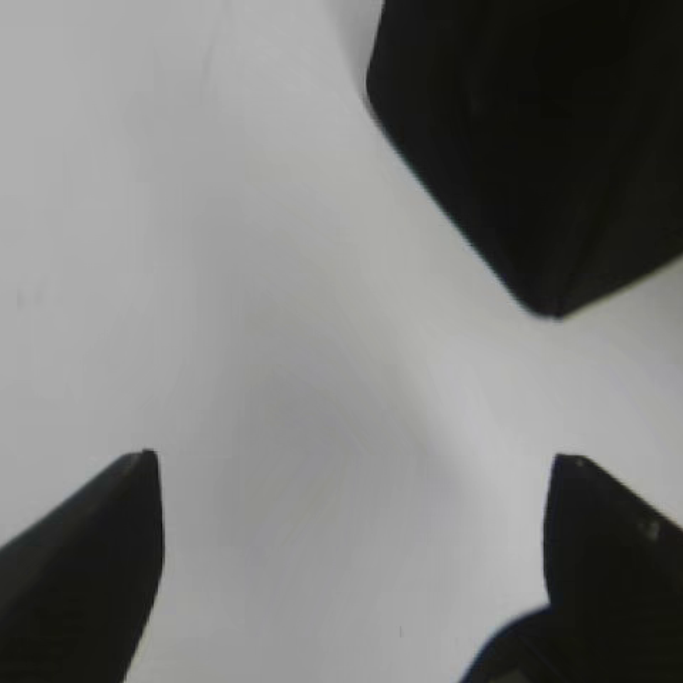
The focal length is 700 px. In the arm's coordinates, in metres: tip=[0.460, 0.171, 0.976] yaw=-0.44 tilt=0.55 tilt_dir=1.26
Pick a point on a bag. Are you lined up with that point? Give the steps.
Bag: at (562, 158)
Going straight down, the gripper lands at: (380, 472)
Gap right in the image ≈ 0.091 m
Gap up in the image ≈ 0.154 m
Image right, in the arm's axes = (cos(yaw), sin(yaw)) = (cos(-0.44), sin(-0.44)) = (0.905, -0.426)
Image up, in the arm's axes = (-sin(yaw), cos(yaw)) = (0.426, 0.905)
Move = gap right · image right + gap up · image up = 0.091 · (0.905, -0.426) + 0.154 · (0.426, 0.905) = (0.148, 0.101) m
Goal = tip + move = (0.460, 0.171) + (0.148, 0.101) = (0.608, 0.272) m
Distance to move = √(0.148² + 0.101²) = 0.179 m
Lined up (within 0.02 m)? 0.179 ≥ 0.02, so no
